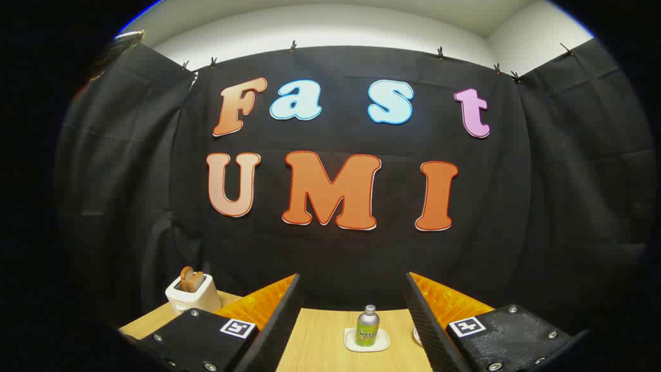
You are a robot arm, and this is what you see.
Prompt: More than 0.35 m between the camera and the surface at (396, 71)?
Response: Yes.

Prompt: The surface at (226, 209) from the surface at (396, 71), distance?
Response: 1.029 m.

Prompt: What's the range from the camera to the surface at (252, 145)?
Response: 0.825 m.

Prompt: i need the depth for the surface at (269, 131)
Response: 0.818 m.

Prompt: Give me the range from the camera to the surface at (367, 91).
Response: 0.781 m.

